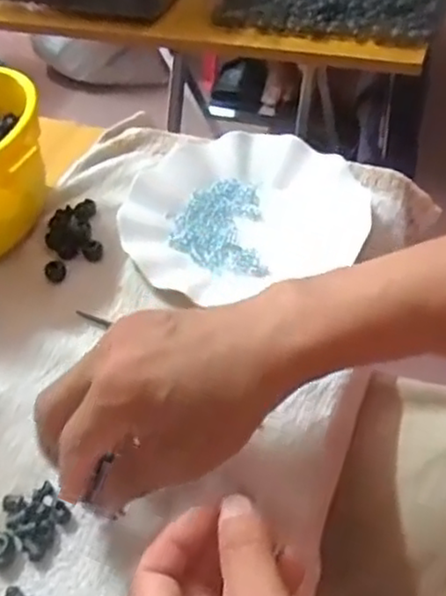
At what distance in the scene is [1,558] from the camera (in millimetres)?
378

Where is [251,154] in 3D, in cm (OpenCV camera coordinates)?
(2.4, -12.1, 57.8)

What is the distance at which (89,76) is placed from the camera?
165.7 cm

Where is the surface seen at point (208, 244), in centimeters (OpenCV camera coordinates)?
(-1.1, -4.1, 52.0)

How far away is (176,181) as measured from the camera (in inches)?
22.12

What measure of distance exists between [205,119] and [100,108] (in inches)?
13.12

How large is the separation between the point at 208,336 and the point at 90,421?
0.218 ft

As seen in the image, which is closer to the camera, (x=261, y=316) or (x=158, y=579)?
(x=158, y=579)

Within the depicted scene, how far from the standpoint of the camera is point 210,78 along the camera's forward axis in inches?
61.20

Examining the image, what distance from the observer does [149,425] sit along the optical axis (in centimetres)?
33.1

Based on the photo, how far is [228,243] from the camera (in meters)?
0.520

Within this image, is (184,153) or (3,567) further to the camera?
(184,153)

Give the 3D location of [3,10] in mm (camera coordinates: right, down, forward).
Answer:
(-279, -365, 841)

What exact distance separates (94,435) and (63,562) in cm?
9.4

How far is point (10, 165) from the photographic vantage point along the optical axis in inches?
18.32

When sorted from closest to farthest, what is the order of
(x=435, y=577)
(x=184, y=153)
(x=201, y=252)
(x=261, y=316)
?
1. (x=261, y=316)
2. (x=435, y=577)
3. (x=201, y=252)
4. (x=184, y=153)

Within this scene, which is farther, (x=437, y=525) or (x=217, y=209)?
(x=217, y=209)

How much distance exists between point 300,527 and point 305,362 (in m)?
0.102

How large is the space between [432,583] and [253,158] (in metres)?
0.331

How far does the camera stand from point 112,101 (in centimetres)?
157.6

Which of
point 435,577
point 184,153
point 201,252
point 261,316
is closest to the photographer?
point 261,316

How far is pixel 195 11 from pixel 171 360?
1.849ft

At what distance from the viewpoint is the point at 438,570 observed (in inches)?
17.18
